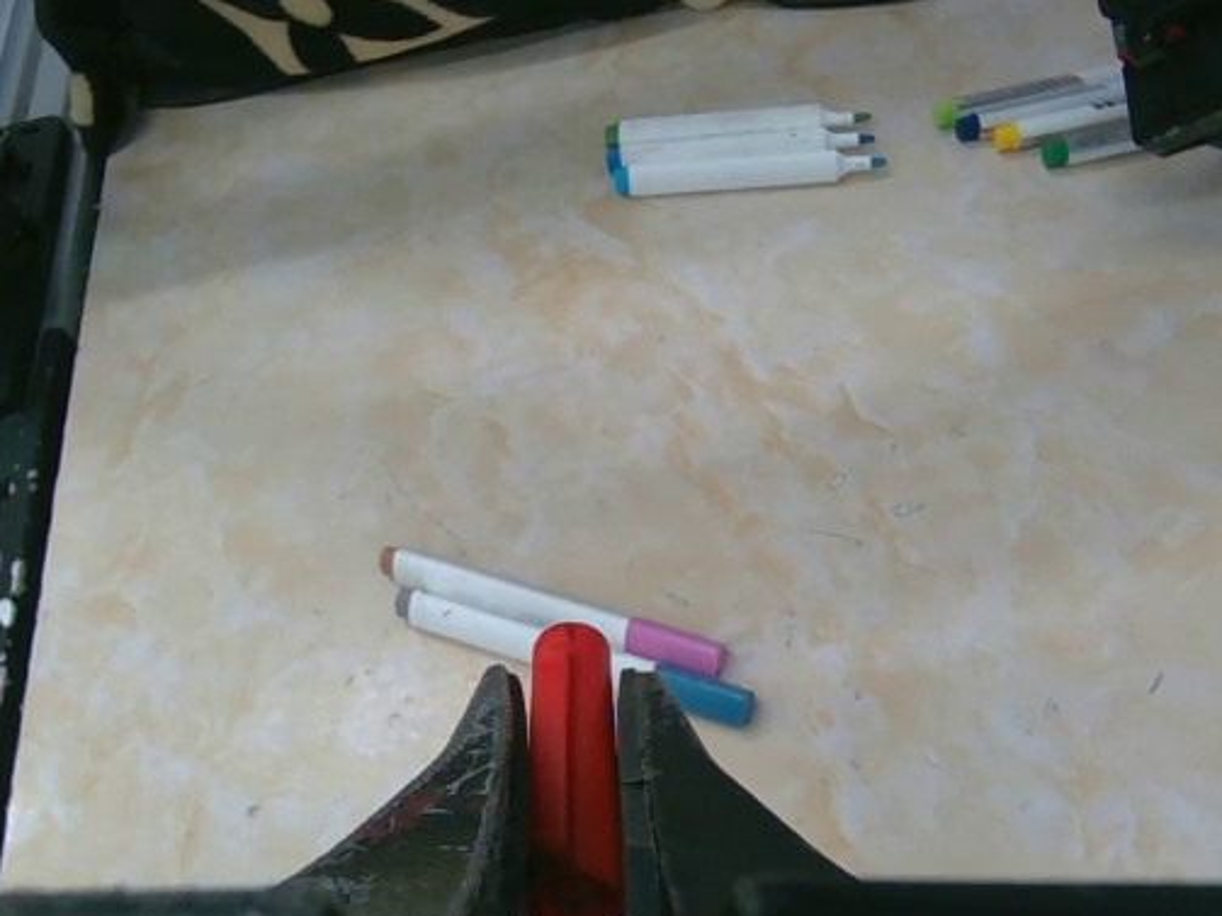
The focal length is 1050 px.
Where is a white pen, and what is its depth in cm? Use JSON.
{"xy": [798, 166], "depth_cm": 42.5}
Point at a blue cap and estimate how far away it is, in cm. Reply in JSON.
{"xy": [717, 700], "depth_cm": 31.3}
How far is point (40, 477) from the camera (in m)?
0.416
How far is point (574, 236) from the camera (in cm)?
43.8
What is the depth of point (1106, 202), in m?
0.401
